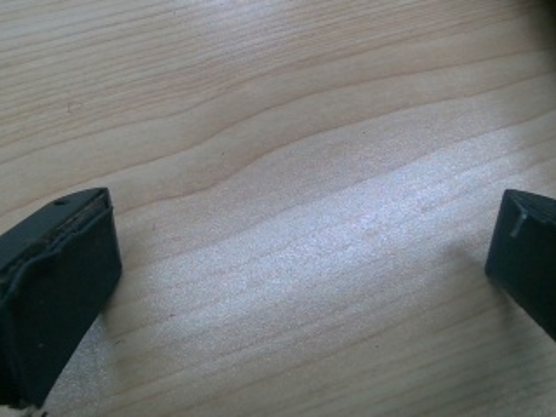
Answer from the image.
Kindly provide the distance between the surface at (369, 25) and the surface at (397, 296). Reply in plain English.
A string stretched from the surface at (369, 25) to the surface at (397, 296) would measure 9.4 centimetres.
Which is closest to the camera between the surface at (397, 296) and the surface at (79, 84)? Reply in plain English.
Looking at the surface at (397, 296) and the surface at (79, 84), the camera sits closer to the surface at (397, 296).
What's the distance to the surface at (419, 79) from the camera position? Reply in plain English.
From the viewpoint of this photo, the surface at (419, 79) is 12.4 centimetres away.
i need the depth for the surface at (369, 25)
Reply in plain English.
In camera coordinates, the surface at (369, 25) has a depth of 13.2 centimetres.
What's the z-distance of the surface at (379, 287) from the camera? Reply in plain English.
The surface at (379, 287) appears at a camera distance of 9.9 centimetres.
